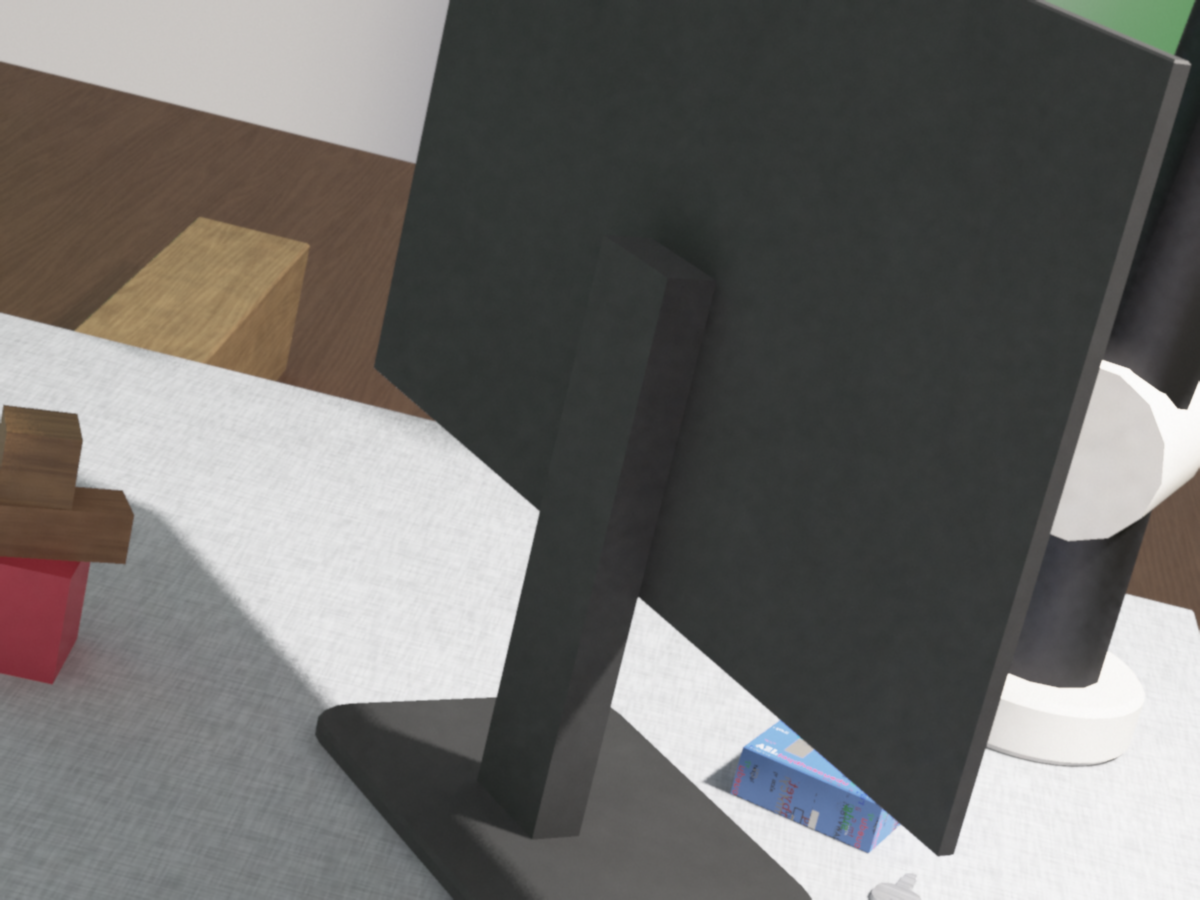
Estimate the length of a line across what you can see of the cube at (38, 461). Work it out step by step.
Real size ≈ 4.7 cm
Edge pixels: (33, 505), (44, 410)
Size in the image = √((44 - 33)² + (505 - 410)²) = 96 px
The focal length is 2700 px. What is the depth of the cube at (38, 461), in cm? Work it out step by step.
Distance from the camera = focal length · real size / size in the image = 2700 · 4.7 / 96 = 132.2 cm
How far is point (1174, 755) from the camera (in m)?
1.50
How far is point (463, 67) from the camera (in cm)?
133.6
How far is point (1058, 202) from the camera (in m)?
0.97
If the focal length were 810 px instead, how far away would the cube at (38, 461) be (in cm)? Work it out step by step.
Distance from the camera = focal length · real size / size in the image = 810 · 4.7 / 96 = 39.7 cm
